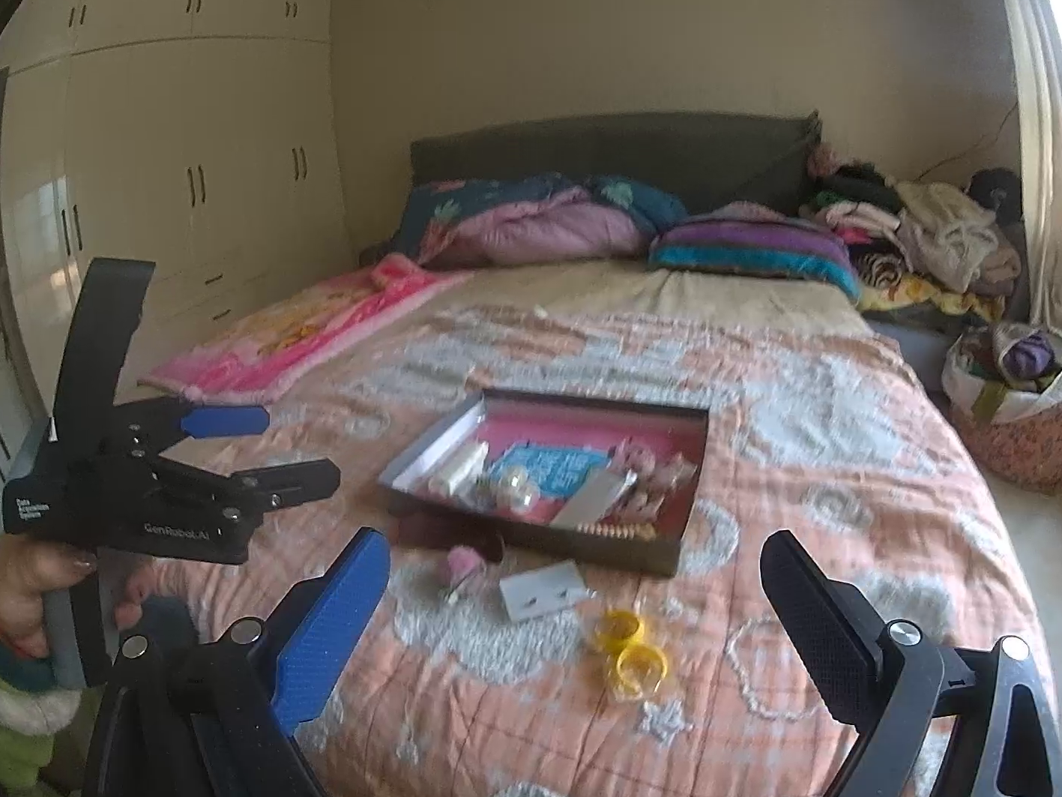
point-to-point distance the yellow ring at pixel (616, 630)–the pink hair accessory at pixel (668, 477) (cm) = 14.9
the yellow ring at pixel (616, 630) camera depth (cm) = 31.1
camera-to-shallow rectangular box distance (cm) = 60.1
